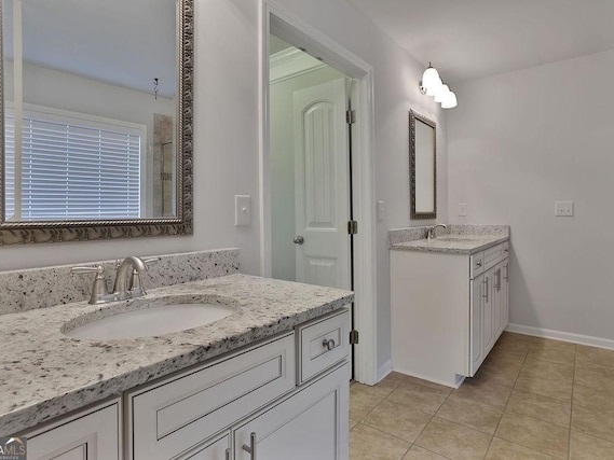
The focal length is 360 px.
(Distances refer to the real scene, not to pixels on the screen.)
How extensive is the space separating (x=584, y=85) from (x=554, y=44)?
1.58 ft

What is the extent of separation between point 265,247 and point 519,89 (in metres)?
2.82

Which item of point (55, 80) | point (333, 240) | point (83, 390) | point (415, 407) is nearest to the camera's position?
point (83, 390)

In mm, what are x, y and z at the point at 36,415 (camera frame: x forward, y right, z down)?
(466, -352, 241)

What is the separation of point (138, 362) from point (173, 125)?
0.85 meters

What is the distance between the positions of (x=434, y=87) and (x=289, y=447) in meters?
2.56

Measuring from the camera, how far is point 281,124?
9.12ft

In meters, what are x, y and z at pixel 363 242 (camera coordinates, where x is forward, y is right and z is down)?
(2.24, 0.35, 0.08)

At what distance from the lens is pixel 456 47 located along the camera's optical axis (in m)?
2.64

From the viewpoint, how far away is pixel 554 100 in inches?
116

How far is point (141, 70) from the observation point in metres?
1.14

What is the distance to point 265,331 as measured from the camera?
79cm

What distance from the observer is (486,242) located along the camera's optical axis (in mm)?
2453

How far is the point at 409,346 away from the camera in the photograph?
2394 millimetres

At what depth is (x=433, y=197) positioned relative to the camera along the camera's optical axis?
314cm

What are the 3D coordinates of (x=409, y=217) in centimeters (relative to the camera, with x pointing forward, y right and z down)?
(274, 77, -10)

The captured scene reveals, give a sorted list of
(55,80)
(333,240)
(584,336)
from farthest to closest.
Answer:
1. (584,336)
2. (333,240)
3. (55,80)

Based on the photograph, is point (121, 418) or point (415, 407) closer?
point (121, 418)

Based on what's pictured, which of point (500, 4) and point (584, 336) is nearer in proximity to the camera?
point (500, 4)

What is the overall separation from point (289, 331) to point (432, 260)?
1.62 meters

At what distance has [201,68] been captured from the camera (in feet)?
4.19

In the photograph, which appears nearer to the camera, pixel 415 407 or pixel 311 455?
pixel 311 455

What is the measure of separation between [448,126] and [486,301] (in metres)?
1.80
